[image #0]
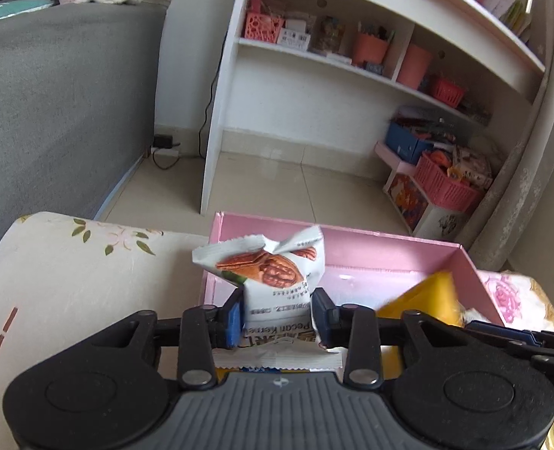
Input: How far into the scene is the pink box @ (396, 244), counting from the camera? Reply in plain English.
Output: 25.2 centimetres from the camera.
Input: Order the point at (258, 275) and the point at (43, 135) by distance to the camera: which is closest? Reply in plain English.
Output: Going with the point at (258, 275).
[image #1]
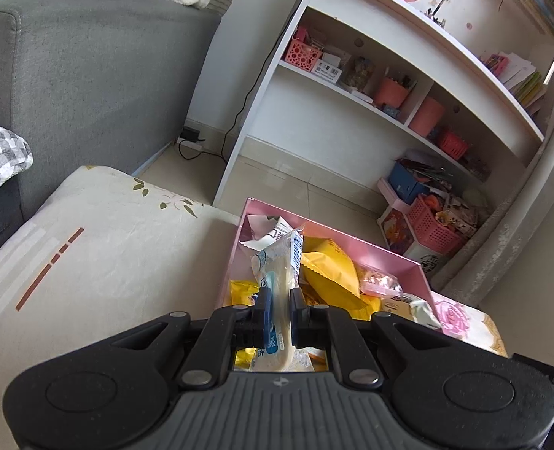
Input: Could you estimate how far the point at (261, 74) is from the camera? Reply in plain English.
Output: Maybe 86.7 centimetres.
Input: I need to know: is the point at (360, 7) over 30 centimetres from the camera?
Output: yes
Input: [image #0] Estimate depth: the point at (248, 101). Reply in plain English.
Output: Estimated at 97.2 centimetres.
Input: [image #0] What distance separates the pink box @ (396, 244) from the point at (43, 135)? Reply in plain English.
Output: I'd say 50.3 centimetres.
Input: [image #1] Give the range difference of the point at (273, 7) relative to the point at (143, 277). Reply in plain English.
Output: The gap is 55.5 centimetres.
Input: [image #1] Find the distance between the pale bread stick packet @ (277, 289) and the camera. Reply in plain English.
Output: I'd estimate 13.8 centimetres.
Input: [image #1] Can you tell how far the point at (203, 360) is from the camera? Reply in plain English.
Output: Close to 6.5 centimetres.
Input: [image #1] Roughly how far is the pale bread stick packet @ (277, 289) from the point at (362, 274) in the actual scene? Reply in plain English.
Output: About 16.7 centimetres.
